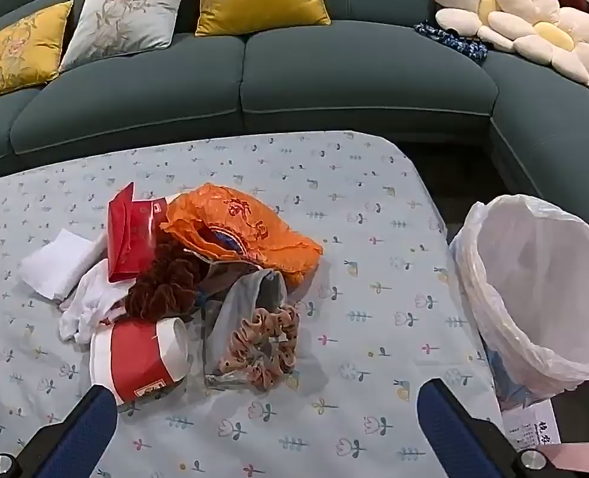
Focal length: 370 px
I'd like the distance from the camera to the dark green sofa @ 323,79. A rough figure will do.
~0.85 meters

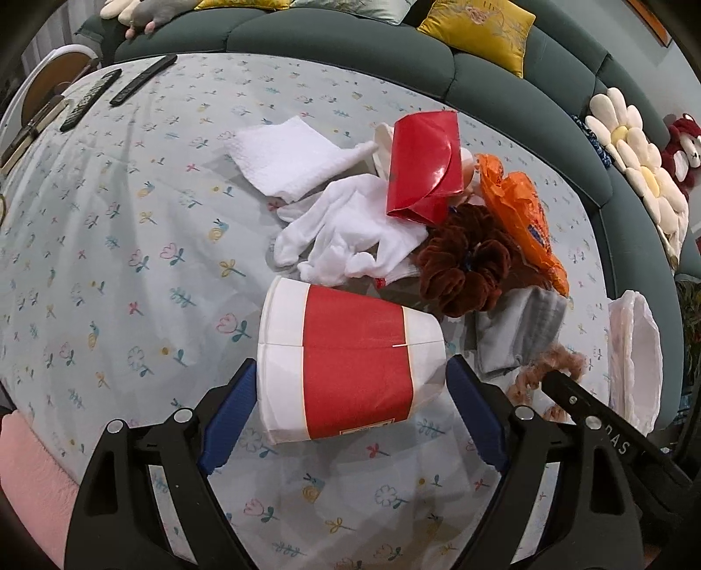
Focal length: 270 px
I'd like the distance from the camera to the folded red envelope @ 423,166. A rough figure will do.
~0.16 meters

